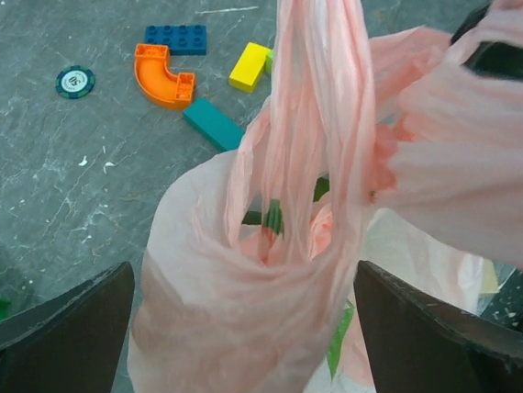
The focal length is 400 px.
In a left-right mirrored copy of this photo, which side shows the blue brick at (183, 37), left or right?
right

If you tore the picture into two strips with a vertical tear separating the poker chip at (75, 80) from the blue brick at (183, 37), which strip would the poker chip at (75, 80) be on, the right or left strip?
left

